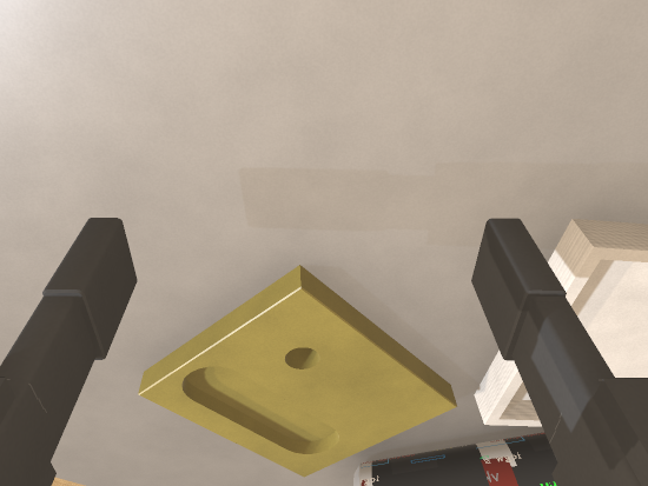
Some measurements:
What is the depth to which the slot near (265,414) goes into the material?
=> Around 7 mm
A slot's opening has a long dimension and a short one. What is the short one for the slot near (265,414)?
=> Around 30 mm
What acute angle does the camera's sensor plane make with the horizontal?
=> Around 41°
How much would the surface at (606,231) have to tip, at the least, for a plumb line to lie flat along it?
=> Around 0°
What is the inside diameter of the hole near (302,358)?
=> Around 15 mm
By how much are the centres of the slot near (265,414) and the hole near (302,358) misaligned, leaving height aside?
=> Around 46 mm
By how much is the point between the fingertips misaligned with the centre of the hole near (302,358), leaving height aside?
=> Around 79 mm
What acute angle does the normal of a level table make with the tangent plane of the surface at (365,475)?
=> Around 28°
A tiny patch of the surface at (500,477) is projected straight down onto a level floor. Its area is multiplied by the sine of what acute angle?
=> Around 4°
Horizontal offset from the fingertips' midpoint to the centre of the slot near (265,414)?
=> Around 123 mm
